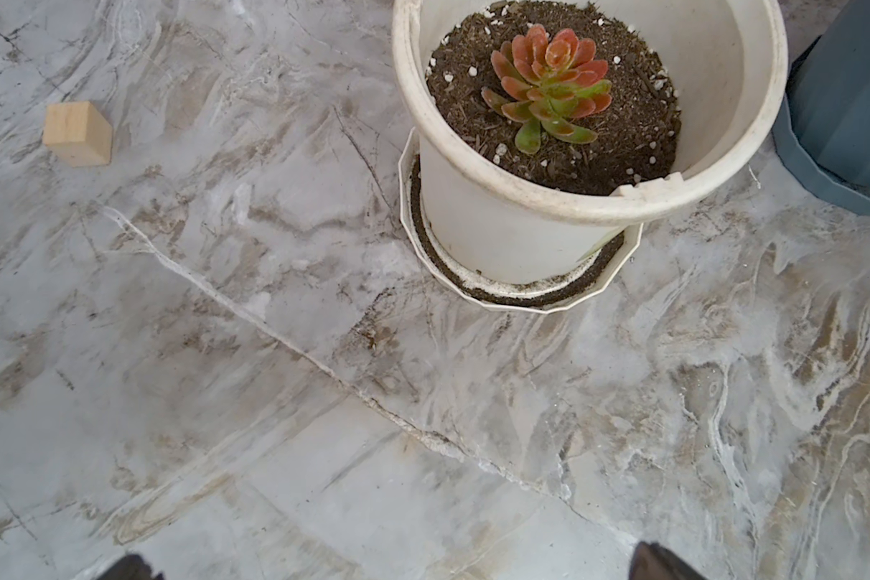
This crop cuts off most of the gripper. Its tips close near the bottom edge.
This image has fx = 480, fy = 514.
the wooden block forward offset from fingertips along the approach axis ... 27.9 centimetres
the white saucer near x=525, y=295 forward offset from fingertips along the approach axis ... 22.3 centimetres
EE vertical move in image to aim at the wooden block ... up
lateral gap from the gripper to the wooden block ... left by 21.7 centimetres
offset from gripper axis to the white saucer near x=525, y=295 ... right by 8.5 centimetres; down by 5.1 centimetres
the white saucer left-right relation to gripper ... right
